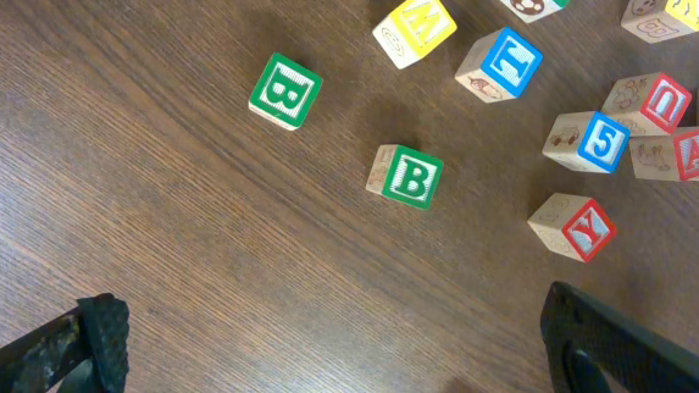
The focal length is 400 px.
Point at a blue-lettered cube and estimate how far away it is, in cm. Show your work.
Position in the image: (501, 62)
Edges: (473, 46), (526, 87)
Span in pixels = √((526 − 473)² + (87 − 46)²) = 67 px
Actual span ≈ 4.0 cm
Distance = focal length × actual span / span in pixels = 400 × 4.0 / 67 = 23.9 cm
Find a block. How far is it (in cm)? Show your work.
Position in the image: (417, 26)
Edges: (386, 51), (442, 6)
Span in pixels = √((442 − 386)² + (51 − 6)²) = 72 px
Actual span ≈ 3.9 cm
Distance = focal length × actual span / span in pixels = 400 × 3.9 / 72 = 21.7 cm
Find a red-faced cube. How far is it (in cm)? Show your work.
Position in the image: (570, 222)
Edges: (550, 249), (596, 203)
Span in pixels = √((596 − 550)² + (249 − 203)²) = 65 px
Actual span ≈ 4.1 cm
Distance = focal length × actual span / span in pixels = 400 × 4.1 / 65 = 25.2 cm
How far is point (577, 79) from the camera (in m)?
0.269
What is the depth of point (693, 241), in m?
0.294
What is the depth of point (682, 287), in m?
0.295
